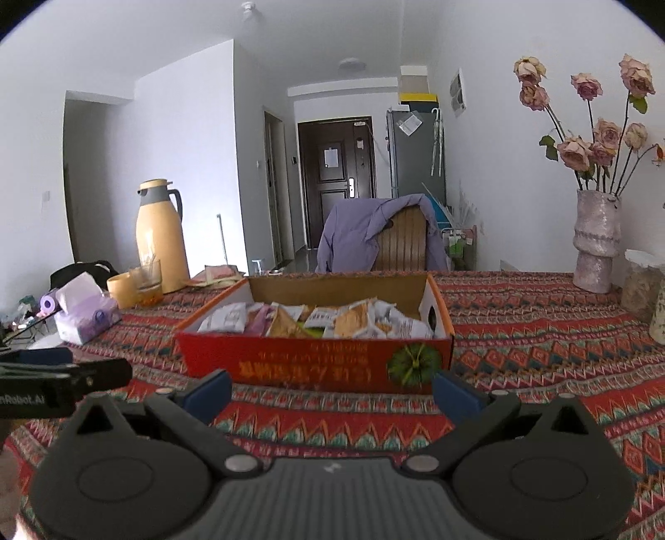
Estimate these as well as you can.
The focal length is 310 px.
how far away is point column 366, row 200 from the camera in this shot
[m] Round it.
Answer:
1.3
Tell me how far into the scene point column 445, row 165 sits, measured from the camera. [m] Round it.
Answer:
2.8
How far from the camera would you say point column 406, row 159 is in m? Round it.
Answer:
2.9
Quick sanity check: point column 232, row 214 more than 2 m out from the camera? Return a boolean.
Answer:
True
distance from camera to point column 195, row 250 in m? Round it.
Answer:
3.0
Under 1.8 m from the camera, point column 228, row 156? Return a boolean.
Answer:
False
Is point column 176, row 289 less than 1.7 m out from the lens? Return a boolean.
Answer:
True
